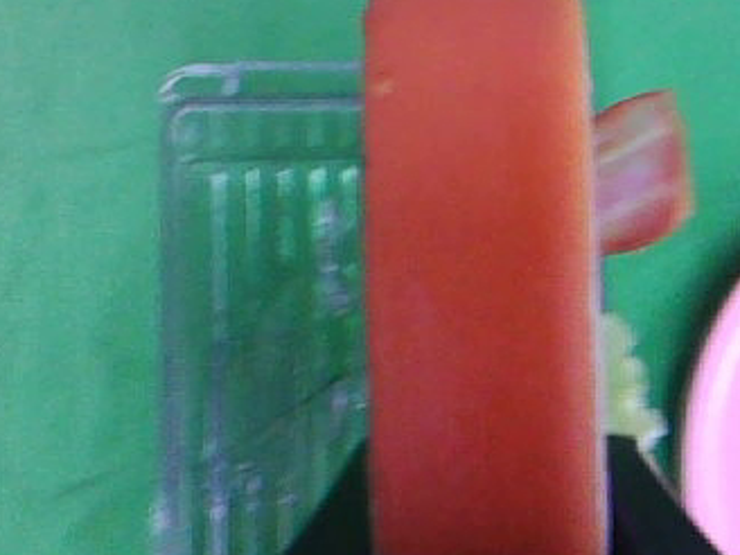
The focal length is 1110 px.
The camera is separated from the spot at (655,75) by 39.8 centimetres.
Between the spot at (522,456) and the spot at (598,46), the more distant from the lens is the spot at (598,46).
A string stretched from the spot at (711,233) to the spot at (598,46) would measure 8.0 centimetres.
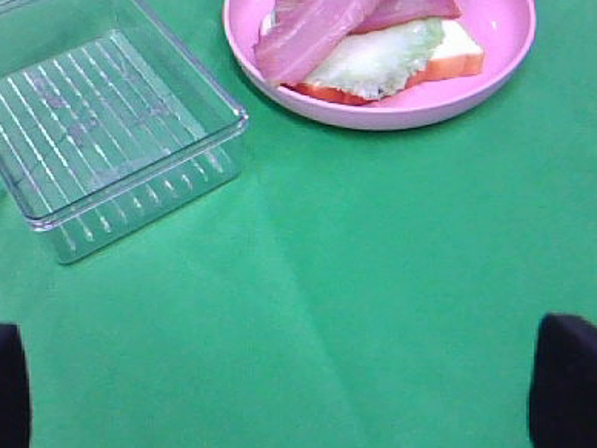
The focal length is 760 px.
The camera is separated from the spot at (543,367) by 11.9 centimetres.
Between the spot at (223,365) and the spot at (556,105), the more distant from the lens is the spot at (556,105).
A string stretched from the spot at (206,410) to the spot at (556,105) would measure 29.6 centimetres.
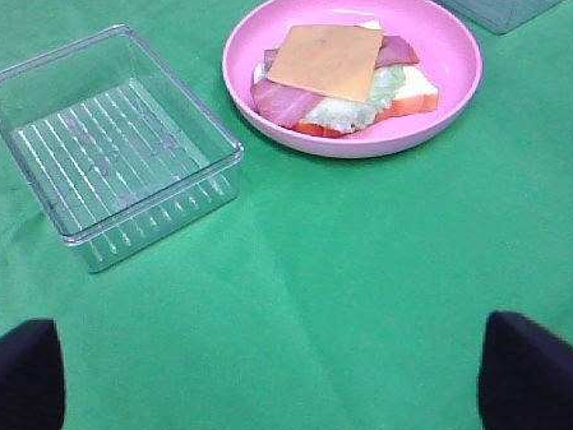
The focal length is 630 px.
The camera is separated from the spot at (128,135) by 50.8 centimetres.
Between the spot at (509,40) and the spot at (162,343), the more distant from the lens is the spot at (509,40).
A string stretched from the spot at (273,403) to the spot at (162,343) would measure 8.0 centimetres.
